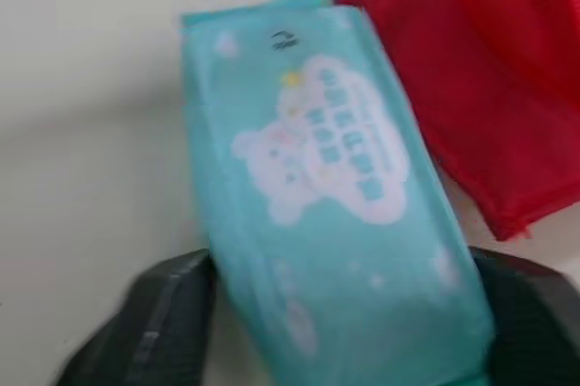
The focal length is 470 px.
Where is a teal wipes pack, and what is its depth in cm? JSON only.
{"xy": [348, 271], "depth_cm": 8.1}
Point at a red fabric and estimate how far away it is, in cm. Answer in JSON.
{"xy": [494, 116], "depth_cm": 10.4}
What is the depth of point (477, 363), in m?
0.082
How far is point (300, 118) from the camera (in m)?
0.093
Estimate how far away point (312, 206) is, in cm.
8.6
